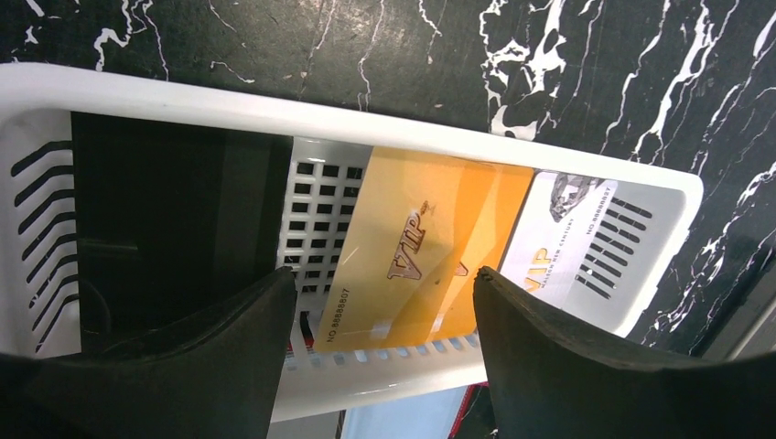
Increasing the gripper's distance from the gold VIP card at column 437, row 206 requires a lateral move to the left.
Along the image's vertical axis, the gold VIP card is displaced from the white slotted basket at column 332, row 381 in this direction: up.
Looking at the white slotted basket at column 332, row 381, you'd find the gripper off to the right in this shot.
